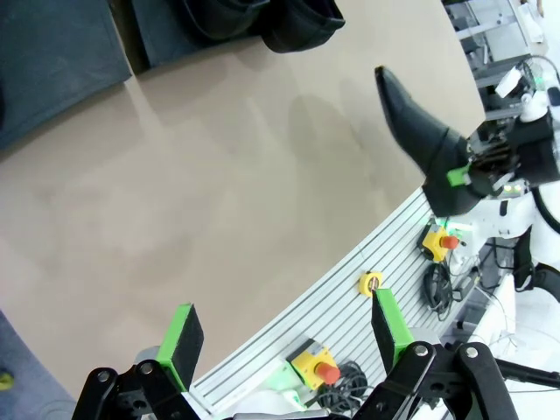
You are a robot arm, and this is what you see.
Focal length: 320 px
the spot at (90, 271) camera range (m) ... 0.323
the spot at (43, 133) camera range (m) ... 0.286
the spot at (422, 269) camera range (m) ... 0.867
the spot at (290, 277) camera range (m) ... 0.468
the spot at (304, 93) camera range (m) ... 0.474
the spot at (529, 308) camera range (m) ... 2.543
